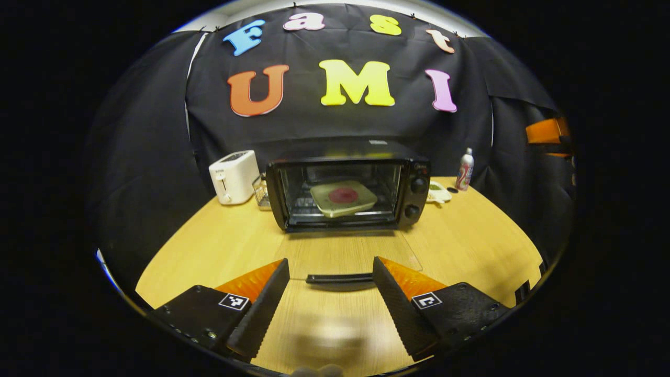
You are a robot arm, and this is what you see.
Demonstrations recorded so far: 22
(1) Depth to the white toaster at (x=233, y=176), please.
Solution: 44.1 cm
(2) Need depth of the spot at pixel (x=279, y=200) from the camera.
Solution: 32.8 cm
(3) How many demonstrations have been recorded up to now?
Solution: So far, 22 demonstrations have been recorded.
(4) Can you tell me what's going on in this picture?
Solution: A two-jawed gripper faces a black toaster oven on a wooden table, with a white toaster beside it and colourful letters on a dark curtain behind.
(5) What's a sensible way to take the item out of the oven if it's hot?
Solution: Grip its edges with heat protection.
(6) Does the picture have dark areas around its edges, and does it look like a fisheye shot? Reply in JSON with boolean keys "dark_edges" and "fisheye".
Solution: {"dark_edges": true, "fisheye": true}
